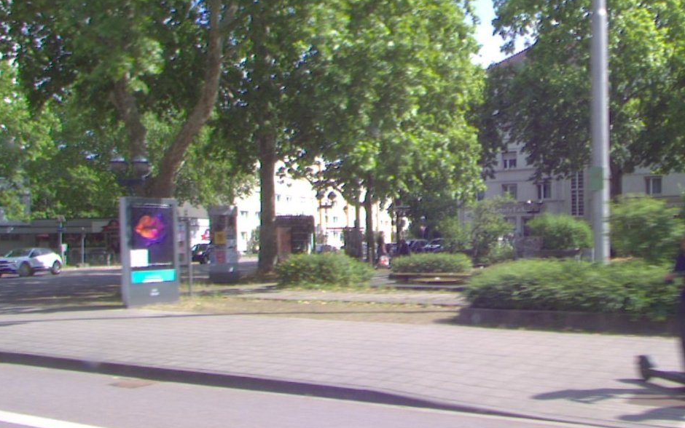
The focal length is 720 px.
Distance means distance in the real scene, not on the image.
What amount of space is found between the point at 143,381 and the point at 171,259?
27.6 ft

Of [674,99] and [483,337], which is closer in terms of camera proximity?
[483,337]

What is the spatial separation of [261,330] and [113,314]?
4.75 metres

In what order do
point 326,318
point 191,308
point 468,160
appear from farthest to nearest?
1. point 468,160
2. point 191,308
3. point 326,318

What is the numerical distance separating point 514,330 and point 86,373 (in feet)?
20.7

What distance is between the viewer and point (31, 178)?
2534 inches

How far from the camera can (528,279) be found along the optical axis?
1152cm

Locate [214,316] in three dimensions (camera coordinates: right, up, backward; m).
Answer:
(-2.43, -1.95, -14.45)

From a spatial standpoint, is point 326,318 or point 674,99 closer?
point 326,318

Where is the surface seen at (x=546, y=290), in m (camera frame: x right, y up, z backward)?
(3.28, -1.19, -11.17)

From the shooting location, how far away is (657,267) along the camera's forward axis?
1141cm

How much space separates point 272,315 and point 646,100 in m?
35.2

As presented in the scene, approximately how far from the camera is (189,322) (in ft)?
45.5

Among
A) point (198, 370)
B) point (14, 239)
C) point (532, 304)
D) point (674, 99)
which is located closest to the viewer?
point (198, 370)

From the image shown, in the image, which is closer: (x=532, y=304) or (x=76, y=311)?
(x=532, y=304)

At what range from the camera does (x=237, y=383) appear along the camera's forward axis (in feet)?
27.8

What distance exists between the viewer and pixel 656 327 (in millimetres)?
10012

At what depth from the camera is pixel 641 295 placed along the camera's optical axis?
401 inches

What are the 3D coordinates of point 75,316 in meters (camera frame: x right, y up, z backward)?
(-5.44, -2.06, -15.77)

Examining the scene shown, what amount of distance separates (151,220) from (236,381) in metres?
9.40

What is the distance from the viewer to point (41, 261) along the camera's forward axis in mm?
42302

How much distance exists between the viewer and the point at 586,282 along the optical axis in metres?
11.1

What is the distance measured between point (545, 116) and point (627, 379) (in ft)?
119
